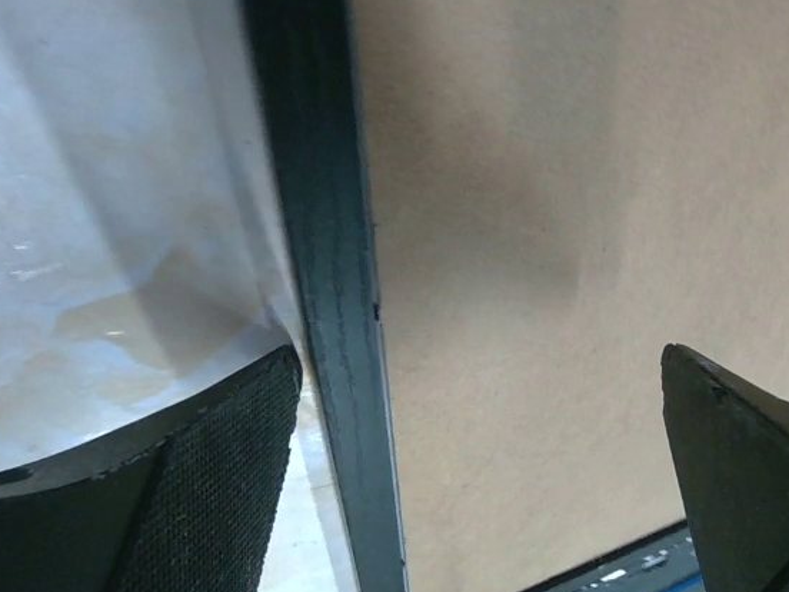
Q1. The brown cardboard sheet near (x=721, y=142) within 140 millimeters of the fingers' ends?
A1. yes

